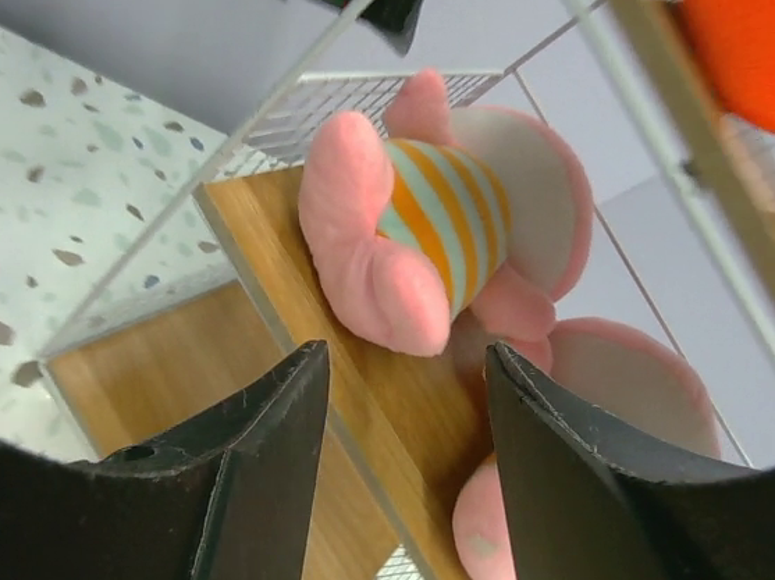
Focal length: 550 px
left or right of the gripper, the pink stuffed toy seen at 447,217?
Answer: Right.
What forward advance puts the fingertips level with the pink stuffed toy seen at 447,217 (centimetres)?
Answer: Around 8cm.
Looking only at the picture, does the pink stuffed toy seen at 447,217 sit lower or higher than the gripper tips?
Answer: Higher.
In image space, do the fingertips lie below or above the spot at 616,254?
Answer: Below.
